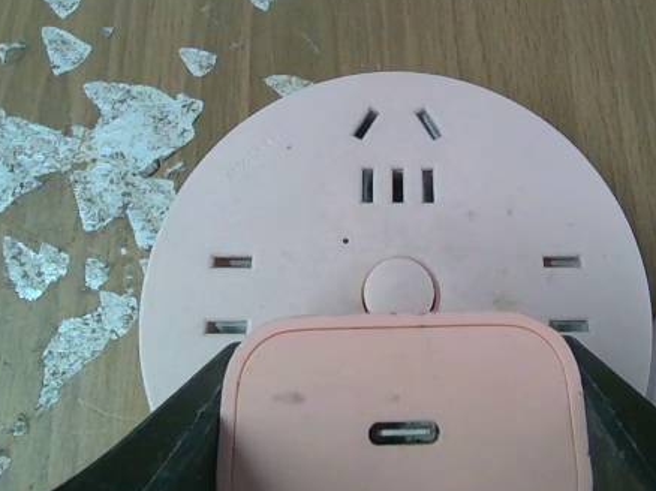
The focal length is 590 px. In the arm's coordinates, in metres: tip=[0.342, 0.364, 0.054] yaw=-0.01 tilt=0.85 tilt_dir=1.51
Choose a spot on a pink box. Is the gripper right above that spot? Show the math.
Pink box: at (405, 425)
Where the gripper would land: (402, 374)
Offset right in the image: about -0.001 m
Offset up in the image: about -0.008 m
Image right, in the arm's axes = (cos(yaw), sin(yaw)) = (cos(-0.01), sin(-0.01)) = (1.000, -0.010)
Image up, in the arm's axes = (-sin(yaw), cos(yaw)) = (0.010, 1.000)
Move = offset right * image right + offset up * image up = -0.001 * (1.000, -0.010) + (-0.008) * (0.010, 1.000) = (-0.001, -0.008) m
Goal = tip + move = (0.342, 0.364) + (-0.001, -0.008) = (0.341, 0.356) m
Distance to move = sqrt((-0.001)^2 + (-0.008)^2) = 0.008 m
Lined up (within 0.02 m)? 0.008 < 0.02, so yes
